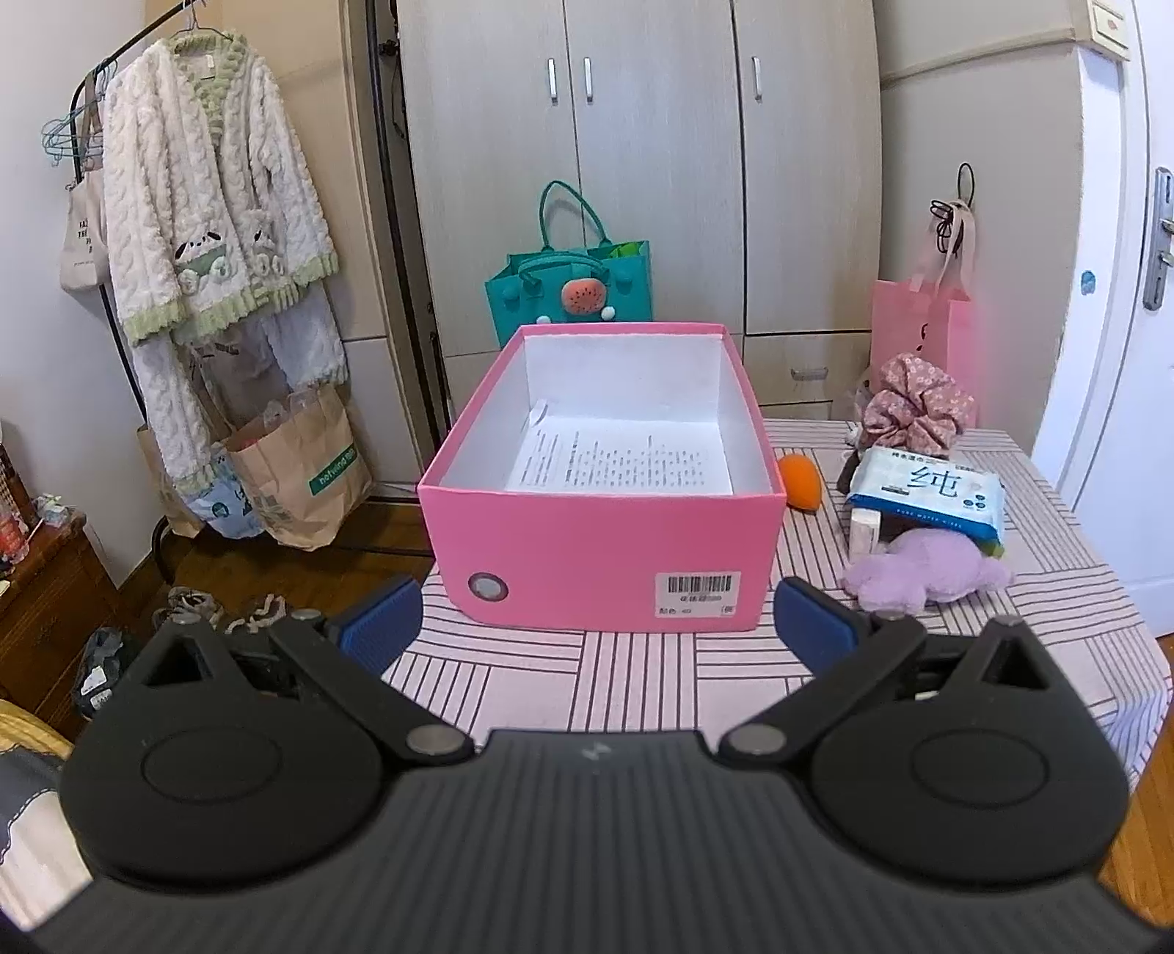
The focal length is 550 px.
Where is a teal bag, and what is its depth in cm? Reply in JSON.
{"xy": [523, 293], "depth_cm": 97.0}
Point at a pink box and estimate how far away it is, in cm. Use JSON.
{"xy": [577, 525], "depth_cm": 29.4}
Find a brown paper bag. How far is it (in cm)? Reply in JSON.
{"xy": [303, 475], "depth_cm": 114.6}
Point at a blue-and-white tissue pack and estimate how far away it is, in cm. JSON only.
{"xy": [935, 492], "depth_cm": 34.6}
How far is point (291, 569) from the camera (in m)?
1.359
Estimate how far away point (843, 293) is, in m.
1.175
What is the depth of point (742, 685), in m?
0.296
